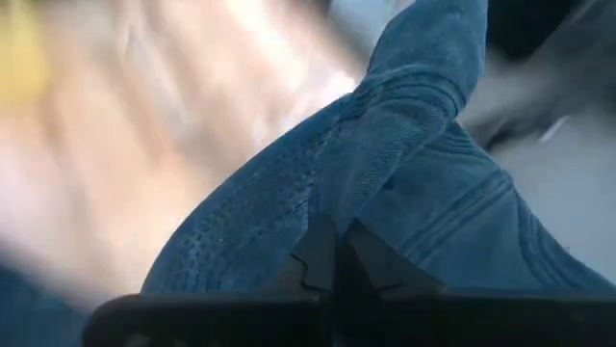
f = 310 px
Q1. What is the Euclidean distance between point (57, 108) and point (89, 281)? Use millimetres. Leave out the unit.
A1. 207

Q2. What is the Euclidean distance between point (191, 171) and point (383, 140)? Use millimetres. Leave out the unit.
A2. 272

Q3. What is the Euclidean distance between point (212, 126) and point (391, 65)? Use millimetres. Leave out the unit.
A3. 285

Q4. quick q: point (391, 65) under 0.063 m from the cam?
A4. No

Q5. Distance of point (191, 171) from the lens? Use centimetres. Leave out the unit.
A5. 34.6

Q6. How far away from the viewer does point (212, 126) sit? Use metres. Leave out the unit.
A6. 0.384

